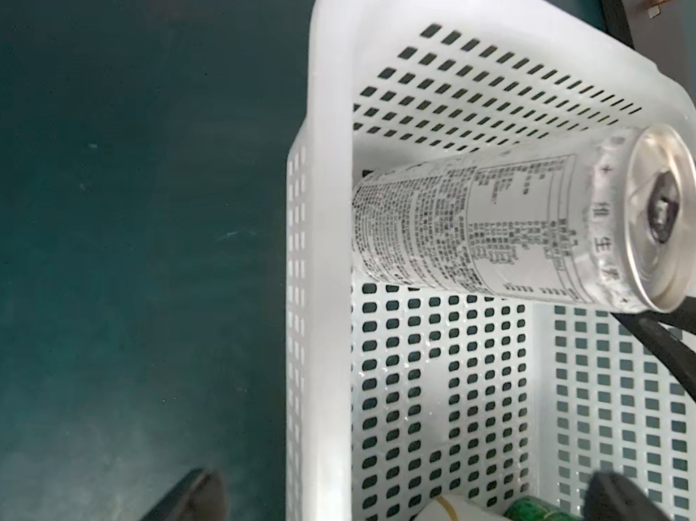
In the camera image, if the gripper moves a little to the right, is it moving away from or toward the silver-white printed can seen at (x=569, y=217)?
toward

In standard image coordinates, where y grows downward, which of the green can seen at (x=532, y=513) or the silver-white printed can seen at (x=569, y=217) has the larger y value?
the green can

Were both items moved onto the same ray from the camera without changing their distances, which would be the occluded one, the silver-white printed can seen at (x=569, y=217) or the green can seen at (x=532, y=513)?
the green can

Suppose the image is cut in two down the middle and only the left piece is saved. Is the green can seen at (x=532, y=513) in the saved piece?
no

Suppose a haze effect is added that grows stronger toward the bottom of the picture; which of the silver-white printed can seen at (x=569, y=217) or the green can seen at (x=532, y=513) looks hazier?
the green can

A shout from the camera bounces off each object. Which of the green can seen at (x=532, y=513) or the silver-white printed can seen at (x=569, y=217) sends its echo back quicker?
the silver-white printed can

